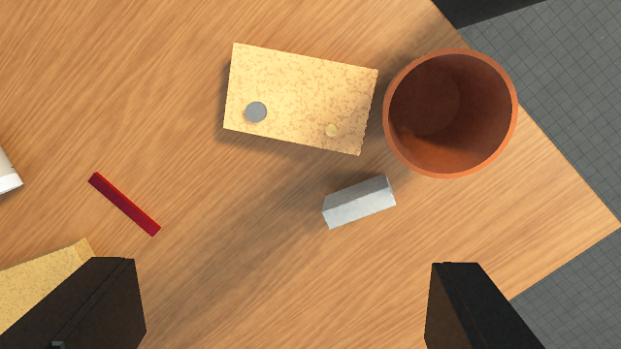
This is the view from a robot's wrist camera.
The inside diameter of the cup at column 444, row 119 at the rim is 0.090 meters.
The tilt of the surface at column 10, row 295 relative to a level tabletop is 0°.
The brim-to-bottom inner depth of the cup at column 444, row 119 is 0.116 meters.
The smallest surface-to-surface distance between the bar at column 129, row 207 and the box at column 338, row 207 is 0.207 meters.
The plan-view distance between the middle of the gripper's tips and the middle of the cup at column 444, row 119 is 0.088 meters.
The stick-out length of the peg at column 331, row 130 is 0.009 meters.
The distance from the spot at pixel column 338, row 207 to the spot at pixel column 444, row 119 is 0.144 meters.
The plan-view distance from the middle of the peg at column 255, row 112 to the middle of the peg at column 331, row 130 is 0.075 meters.
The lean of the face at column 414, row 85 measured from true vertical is 90°.
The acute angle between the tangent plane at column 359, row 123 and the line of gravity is 90°.
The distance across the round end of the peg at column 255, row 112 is 0.020 meters.
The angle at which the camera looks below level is 73°.
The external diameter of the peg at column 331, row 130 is 0.011 meters.
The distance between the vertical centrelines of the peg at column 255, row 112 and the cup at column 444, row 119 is 0.166 meters.
